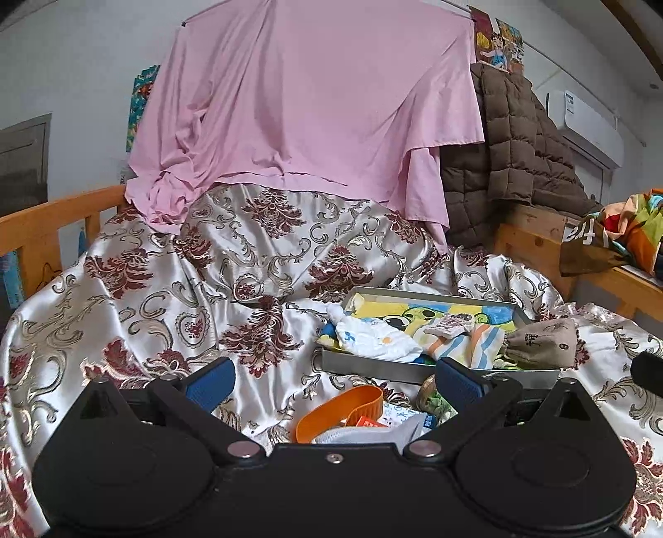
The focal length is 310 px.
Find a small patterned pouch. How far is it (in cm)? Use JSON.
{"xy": [450, 323], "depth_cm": 47.4}
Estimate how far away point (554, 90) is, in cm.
115.6
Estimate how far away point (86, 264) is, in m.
0.39
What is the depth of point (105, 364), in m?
0.23
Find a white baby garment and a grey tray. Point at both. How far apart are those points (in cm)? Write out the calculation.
White baby garment: at (373, 337), depth ≈ 45.6 cm
Grey tray: at (373, 366), depth ≈ 39.8 cm
Offset across the image ≈ 3.0 cm
Depth offset = 45.6 - 39.8 = 5.8 cm
Straight-line distance = √(offset across the image² + depth offset²) = √(3.0² + 5.8²) = 6.5 cm
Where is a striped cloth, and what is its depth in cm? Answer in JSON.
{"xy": [473, 346], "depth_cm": 41.5}
